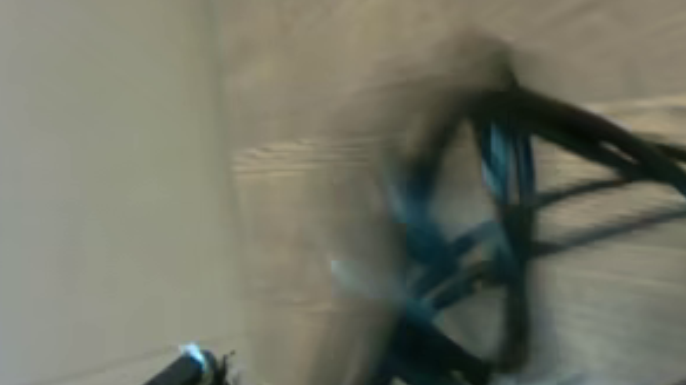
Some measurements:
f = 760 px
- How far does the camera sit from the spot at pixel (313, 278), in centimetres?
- It's about 81.9 centimetres away.
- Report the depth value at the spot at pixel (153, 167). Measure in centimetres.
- Depth: 96.5 centimetres.
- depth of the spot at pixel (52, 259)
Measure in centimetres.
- Its depth is about 91.3 centimetres.
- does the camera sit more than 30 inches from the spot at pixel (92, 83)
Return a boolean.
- True
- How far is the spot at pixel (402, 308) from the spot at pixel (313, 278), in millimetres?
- Around 177 millimetres, point to point.
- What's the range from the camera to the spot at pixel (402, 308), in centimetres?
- 66.1 centimetres.
